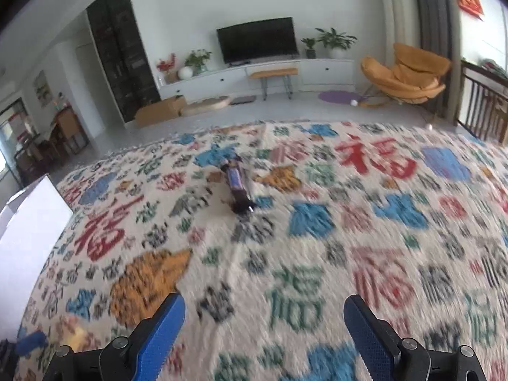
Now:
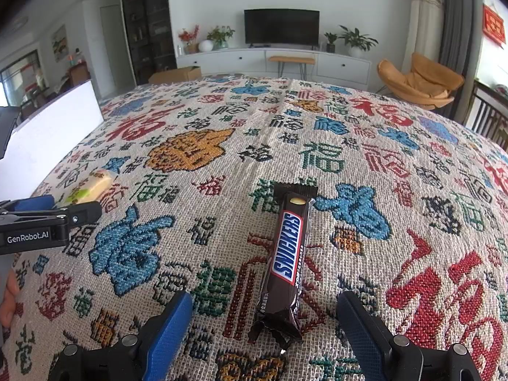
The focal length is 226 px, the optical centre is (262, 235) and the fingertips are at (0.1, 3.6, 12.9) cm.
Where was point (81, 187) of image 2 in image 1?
[62, 331]
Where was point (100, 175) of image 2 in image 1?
[72, 328]
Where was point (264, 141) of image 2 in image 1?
[224, 277]
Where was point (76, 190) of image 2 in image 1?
[59, 330]
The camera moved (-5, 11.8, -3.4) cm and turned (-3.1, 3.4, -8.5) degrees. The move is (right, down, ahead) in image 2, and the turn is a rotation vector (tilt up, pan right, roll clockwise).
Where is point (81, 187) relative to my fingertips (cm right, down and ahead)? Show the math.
Same point in image 1: (62, 331)
Lens distortion: too large to triangulate
Depth by eye: about 16.8 cm
Right of the camera: about -18.0 cm
Down from the camera: about -4.7 cm
Offset = (right, down, depth) - fingertips = (-18.0, -4.7, 16.8) - (0.1, 3.6, 12.9) = (-18.1, -8.3, 3.9) cm
Would the fingertips close on that exact spot? no
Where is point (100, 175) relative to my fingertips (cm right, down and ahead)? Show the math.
Same point in image 1: (72, 328)
Lens distortion: too large to triangulate
Depth by eye: about 18.0 cm
Right of the camera: about -16.4 cm
Down from the camera: about -6.1 cm
Offset = (right, down, depth) - fingertips = (-16.4, -6.1, 18.0) - (0.1, 3.6, 12.9) = (-16.5, -9.7, 5.1) cm
Would the fingertips close on that exact spot? no
